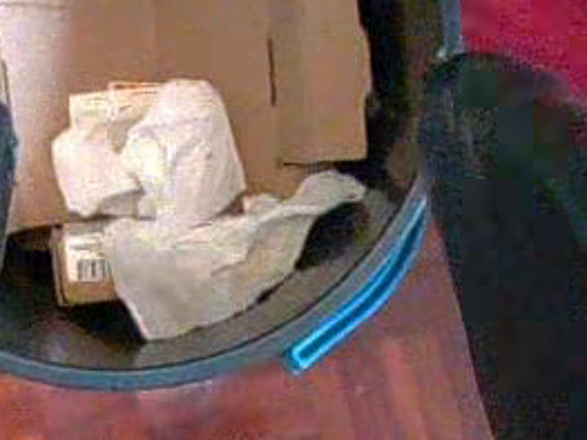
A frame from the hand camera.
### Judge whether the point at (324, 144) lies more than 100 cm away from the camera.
no

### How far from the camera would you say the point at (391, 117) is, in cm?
46.2

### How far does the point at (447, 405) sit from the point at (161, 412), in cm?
19.8

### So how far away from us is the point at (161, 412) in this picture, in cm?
63.3

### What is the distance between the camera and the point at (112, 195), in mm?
493

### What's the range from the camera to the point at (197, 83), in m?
0.505

